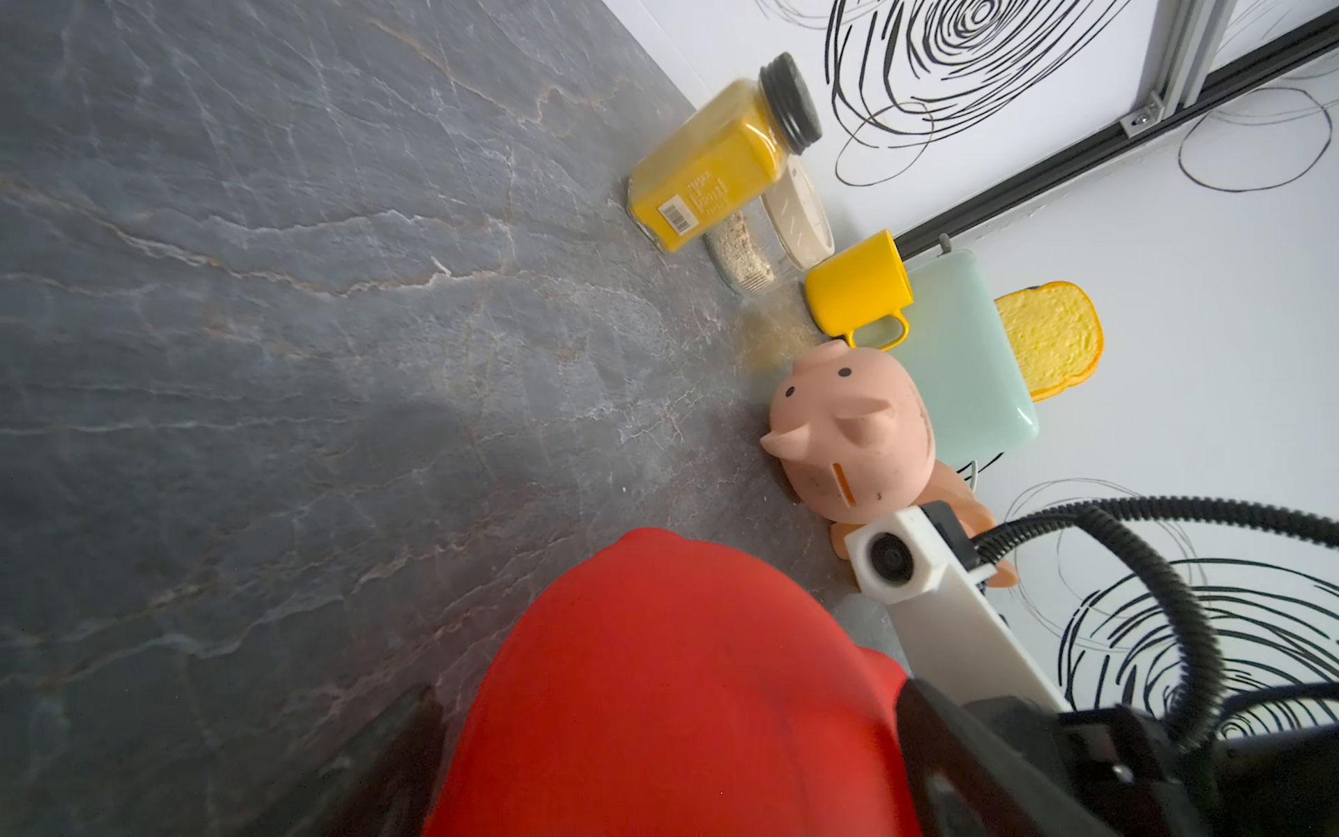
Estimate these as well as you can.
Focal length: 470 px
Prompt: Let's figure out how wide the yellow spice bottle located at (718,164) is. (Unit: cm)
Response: 5.3 centimetres

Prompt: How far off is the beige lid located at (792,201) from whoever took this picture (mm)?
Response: 315 millimetres

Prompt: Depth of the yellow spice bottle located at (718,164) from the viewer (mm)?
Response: 248 millimetres

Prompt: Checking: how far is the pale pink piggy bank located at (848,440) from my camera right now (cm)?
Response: 28.4 centimetres

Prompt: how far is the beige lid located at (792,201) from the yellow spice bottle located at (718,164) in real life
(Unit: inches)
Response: 3.5 inches

